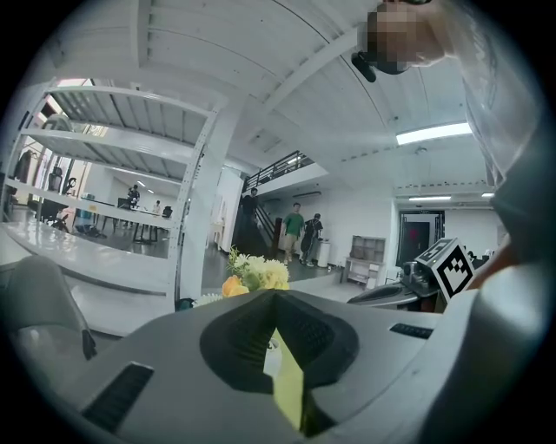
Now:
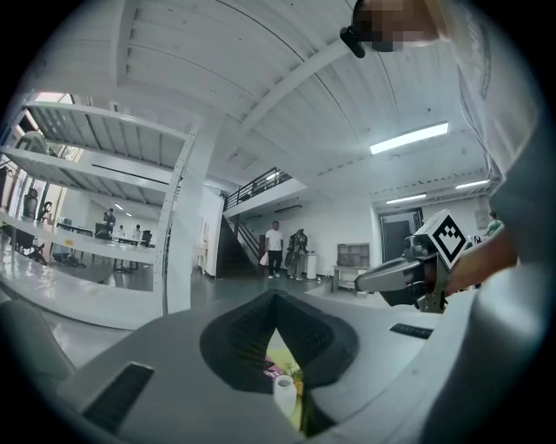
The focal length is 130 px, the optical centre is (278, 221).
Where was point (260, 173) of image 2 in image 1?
[281, 156]
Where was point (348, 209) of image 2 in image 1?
[369, 201]
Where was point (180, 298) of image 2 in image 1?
[193, 270]
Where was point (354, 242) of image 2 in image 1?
[370, 235]
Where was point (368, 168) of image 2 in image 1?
[393, 160]
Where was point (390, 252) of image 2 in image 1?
[405, 253]
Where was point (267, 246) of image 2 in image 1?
[282, 230]
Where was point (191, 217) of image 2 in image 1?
[210, 192]
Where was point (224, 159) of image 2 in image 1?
[246, 141]
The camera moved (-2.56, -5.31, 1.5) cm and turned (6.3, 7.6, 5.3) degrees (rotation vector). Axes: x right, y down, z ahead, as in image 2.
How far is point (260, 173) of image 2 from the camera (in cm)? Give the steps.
Same point in image 1: (281, 156)
Lens distortion: small
Without the rotation = (281, 156) rotated by (-6.3, -7.6, -5.3) degrees = (259, 173)
Parallax in x = 259 − 260 = -1 px, too small to triangulate
Estimated depth ≈ 674.8 cm
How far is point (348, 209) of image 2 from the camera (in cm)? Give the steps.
Same point in image 1: (369, 201)
Lens distortion: too large to triangulate
Estimated depth ≈ 349.5 cm
